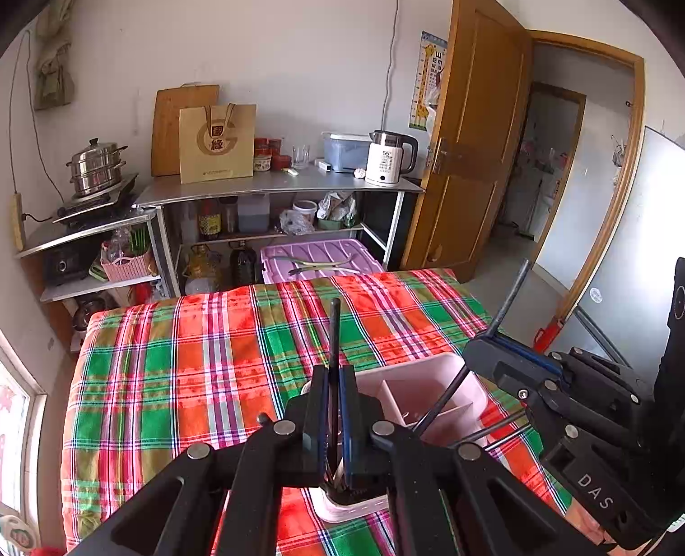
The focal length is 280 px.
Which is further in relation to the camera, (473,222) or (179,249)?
(473,222)

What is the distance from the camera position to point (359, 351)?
1.322 ft

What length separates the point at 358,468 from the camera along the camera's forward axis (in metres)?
0.063

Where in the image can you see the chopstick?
(335, 337)

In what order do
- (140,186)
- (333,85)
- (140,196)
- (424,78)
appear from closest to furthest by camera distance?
(140,196), (140,186), (333,85), (424,78)

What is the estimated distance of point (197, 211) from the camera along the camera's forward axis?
45.48 inches

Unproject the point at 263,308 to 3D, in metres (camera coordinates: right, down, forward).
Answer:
(-0.131, 0.049, 0.447)

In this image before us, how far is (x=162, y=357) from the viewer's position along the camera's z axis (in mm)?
330

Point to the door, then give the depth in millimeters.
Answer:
(470, 157), 1252 millimeters

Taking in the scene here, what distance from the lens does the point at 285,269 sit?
1.226 m

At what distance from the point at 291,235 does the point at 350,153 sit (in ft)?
1.646

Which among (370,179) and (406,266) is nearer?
(370,179)

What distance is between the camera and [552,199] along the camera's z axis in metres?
2.881

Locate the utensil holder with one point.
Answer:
(422,392)

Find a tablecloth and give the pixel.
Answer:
[194, 369]

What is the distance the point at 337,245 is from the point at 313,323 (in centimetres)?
104.9

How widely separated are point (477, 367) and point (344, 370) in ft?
0.222

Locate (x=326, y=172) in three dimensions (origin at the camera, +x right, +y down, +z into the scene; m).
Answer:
(-0.072, -0.503, 1.252)

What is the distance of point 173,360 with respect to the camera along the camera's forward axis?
0.331 m

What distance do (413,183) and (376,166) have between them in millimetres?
258

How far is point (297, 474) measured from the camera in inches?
2.45
